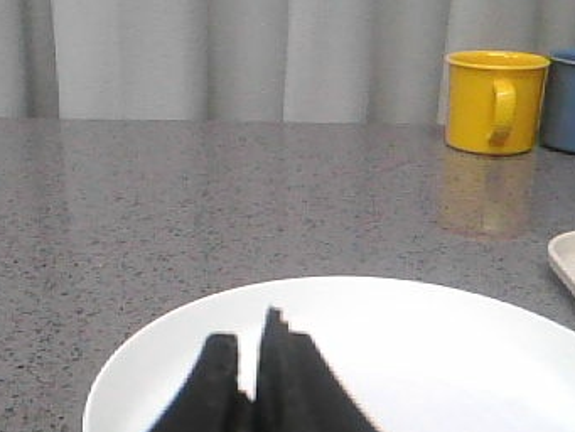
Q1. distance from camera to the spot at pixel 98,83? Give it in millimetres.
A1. 705 mm.

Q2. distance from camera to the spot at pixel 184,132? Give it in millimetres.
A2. 680 mm.

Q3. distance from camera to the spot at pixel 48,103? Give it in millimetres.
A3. 728 mm.

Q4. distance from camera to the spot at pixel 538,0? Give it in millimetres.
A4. 703 mm.

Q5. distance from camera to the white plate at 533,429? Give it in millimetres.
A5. 289 mm.

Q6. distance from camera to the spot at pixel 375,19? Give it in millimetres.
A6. 701 mm.

